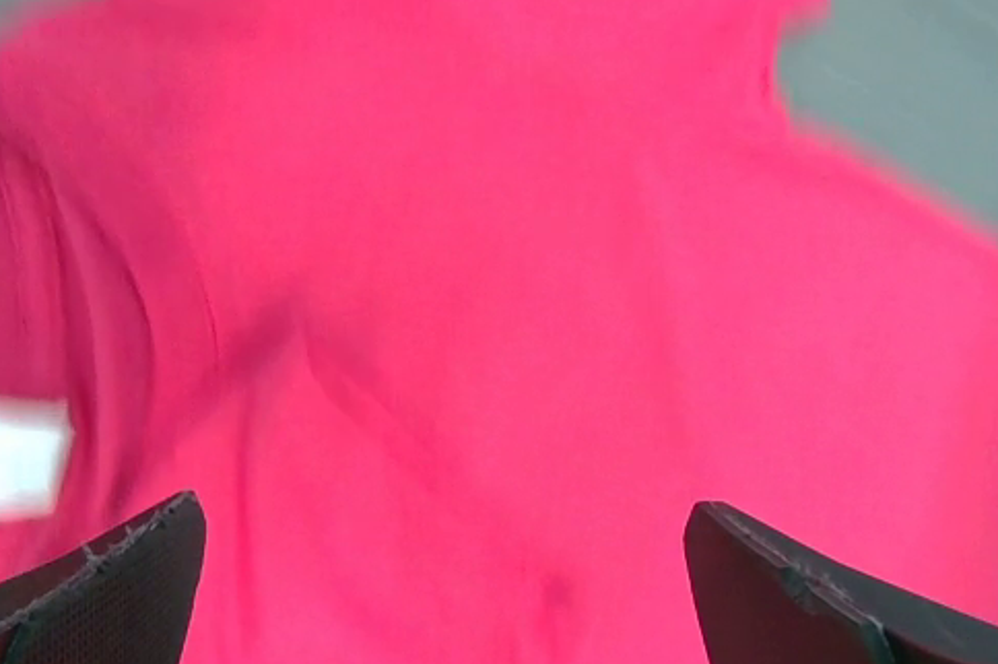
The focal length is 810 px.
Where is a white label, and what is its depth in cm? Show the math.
Pixel: (11, 460)
Opposite edges: (6, 521), (18, 400)
Span in the image = √((18 − 6)² + (521 − 400)²) = 122 px
True span ≈ 3.5 cm
Distance from the camera = focal length × true span / span in the image = 810 × 3.5 / 122 = 23.2 cm
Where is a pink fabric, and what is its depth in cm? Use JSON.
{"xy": [419, 240], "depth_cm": 27.3}
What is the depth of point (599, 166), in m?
0.296
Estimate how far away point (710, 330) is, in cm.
31.6
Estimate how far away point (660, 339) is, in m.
0.308
